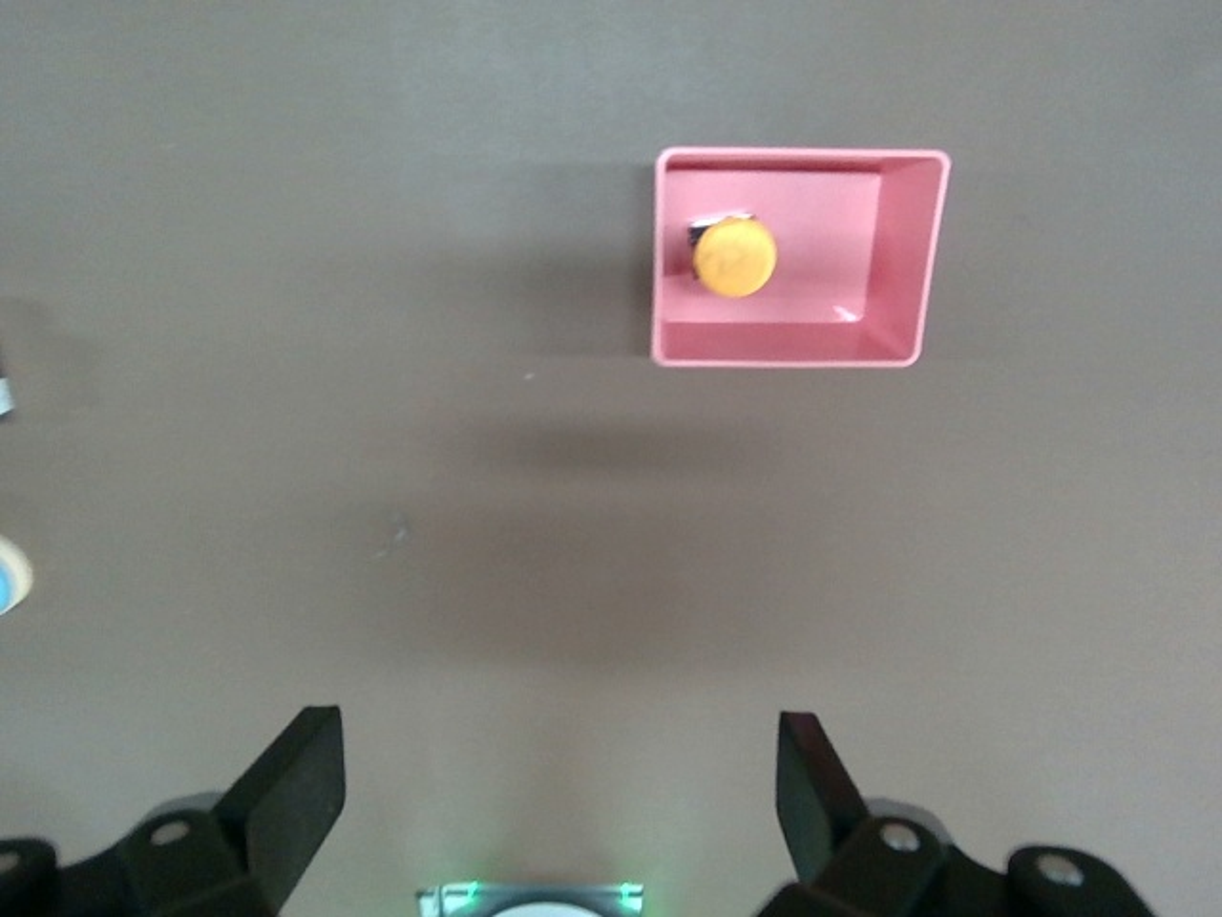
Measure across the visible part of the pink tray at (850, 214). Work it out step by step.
True size ≈ 15.4 cm
Opposite edges: (656, 256), (932, 259)
Apparent size = √((932 - 656)² + (259 - 256)²) = 276 px
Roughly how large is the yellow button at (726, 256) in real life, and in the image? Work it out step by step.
True size ≈ 4.0 cm
Opposite edges: (694, 256), (776, 256)
Apparent size = 776 - 694 = 82 px
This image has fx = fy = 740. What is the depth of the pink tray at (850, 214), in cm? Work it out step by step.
Distance from the camera = focal length × true size / apparent size = 740 × 15.4 / 276 = 41.3 cm
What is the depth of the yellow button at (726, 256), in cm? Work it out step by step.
Distance from the camera = focal length × true size / apparent size = 740 × 4.0 / 82 = 36.1 cm
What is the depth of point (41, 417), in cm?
47.0
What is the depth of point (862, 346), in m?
0.418
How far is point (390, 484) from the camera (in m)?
0.493
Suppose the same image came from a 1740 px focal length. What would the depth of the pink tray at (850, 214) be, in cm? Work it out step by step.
Distance from the camera = focal length × true size / apparent size = 1740 × 15.4 / 276 = 97.1 cm
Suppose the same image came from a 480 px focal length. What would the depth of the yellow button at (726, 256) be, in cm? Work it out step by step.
Distance from the camera = focal length × true size / apparent size = 480 × 4.0 / 82 = 23.4 cm
